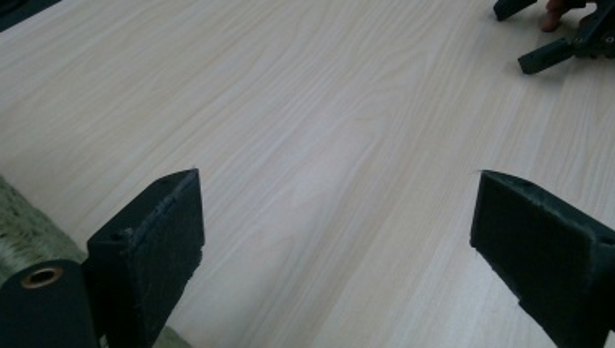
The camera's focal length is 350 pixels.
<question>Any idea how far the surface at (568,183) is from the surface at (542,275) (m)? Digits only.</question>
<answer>0.267</answer>
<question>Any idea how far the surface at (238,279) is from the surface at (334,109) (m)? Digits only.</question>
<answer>0.165</answer>
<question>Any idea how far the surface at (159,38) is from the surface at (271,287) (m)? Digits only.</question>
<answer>0.274</answer>
